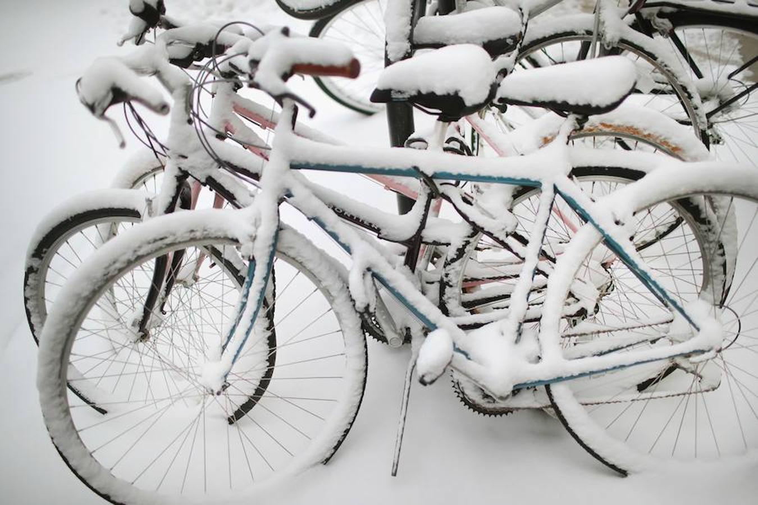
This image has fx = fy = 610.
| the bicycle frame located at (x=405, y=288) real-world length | 32.2in |
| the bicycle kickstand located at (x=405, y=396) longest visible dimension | 12.2in |
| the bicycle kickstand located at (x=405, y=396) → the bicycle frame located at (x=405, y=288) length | 9.8in |
